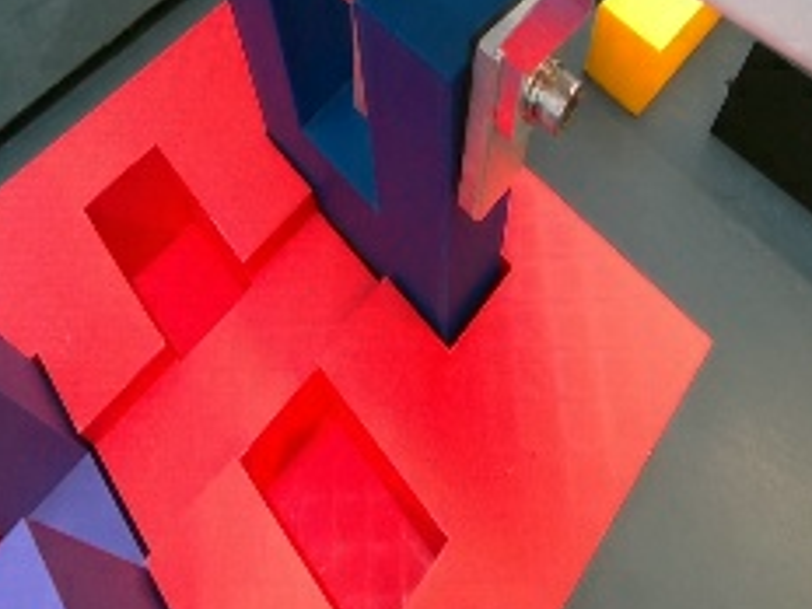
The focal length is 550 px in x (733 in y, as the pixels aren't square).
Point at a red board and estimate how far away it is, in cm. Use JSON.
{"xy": [320, 488], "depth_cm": 21.1}
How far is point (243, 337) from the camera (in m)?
0.202
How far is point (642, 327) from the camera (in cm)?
18.7
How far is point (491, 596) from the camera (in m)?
0.157
